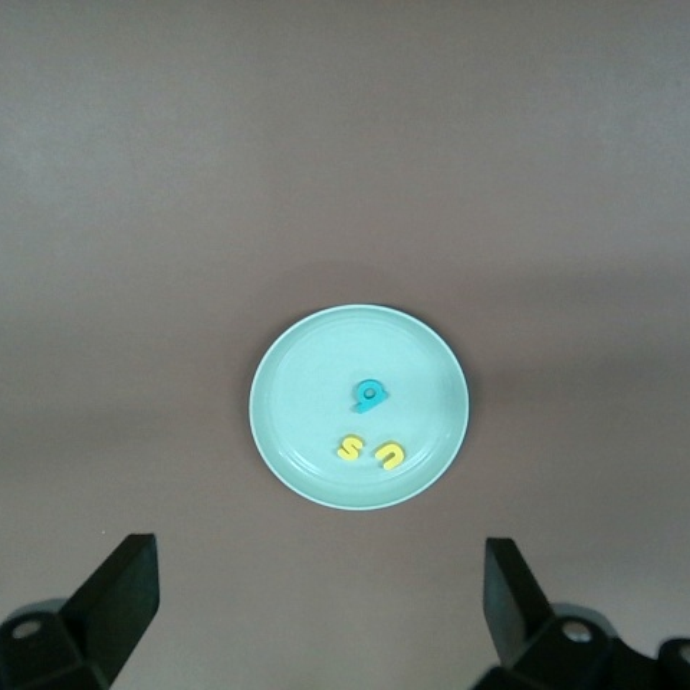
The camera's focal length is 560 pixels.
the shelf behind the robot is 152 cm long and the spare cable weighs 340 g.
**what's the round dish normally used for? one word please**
serving

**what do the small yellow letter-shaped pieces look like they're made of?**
they look like they're made of foam or plastic.

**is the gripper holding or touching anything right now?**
nothing, it's empty

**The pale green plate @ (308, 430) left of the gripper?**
yes

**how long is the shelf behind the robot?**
the shelf behind the robot is 152 cm long.

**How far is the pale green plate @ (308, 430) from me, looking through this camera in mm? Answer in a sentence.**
It's roughly 529mm from the lens.

